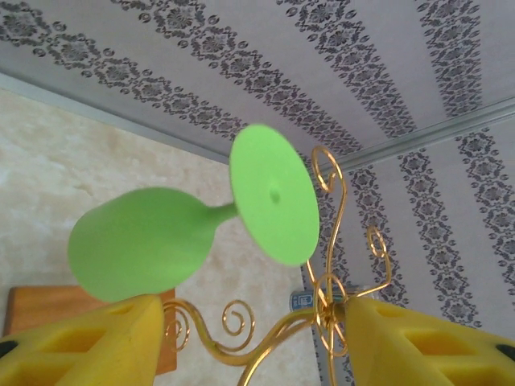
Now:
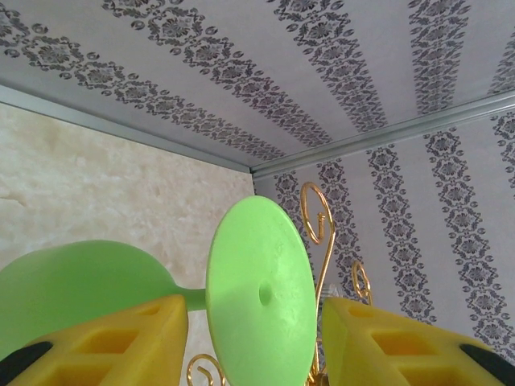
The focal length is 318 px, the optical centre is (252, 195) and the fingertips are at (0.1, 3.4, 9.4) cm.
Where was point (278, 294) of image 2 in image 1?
[285, 197]
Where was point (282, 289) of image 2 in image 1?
[288, 194]
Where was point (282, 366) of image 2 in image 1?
[294, 244]
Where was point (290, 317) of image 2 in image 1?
[296, 213]
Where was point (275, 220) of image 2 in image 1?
[279, 143]
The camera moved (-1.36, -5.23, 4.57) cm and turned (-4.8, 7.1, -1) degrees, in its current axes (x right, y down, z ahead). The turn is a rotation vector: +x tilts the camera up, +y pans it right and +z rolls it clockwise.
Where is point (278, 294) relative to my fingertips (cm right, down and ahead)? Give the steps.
Match in image 1: (285, 197)
Lens distortion: small
Corrected for the turn = (285, 197) rotated by (4.8, -7.1, 1) degrees = (246, 171)
Disparity in y = 171 - 294 = -123 px
Pixels from centre = 171 - 195 = -24 px
Depth = (focal length × move down - pixels from centre × move ahead) / disparity = (318 × (-5.23) - (-24) × 4.57) / (-123) = (-1663.14 - (-109.68)) / (-123) = -1553.46 / (-123) = 12.6 cm
Right of the camera = (x - centre x) × depth / focal length = (278 - 252) × 12.6 / 318 = 1.0 cm
Down from the camera = (y - centre y) × depth / focal length = (294 - 195) × 12.6 / 318 = 3.9 cm
From the fingertips = (right, down, depth) - fingertips = (1.0, 3.9, 12.6) - (0.1, 3.4, 9.4) = (0.9, 0.5, 3.2) cm
Between the fingers? no
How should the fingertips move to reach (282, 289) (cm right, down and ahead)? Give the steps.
Match in image 1: (288, 194)
Lens distortion: small
Corrected for the turn = (288, 194) rotated by (4.8, -7.1, 1) degrees = (249, 168)
Disparity in y = 168 - 289 = -121 px
Pixels from centre = 168 - 195 = -27 px
Depth = (focal length × move down - pixels from centre × move ahead) / disparity = (318 × (-5.23) - (-27) × 4.57) / (-121) = (-1663.14 - (-123.39)) / (-121) = -1539.75 / (-121) = 12.7 cm
Right of the camera = (x - centre x) × depth / focal length = (282 - 252) × 12.7 / 318 = 1.2 cm
Down from the camera = (y - centre y) × depth / focal length = (289 - 195) × 12.7 / 318 = 3.8 cm
From the fingertips = (right, down, depth) - fingertips = (1.2, 3.8, 12.7) - (0.1, 3.4, 9.4) = (1.1, 0.4, 3.3) cm
Between the fingers? no
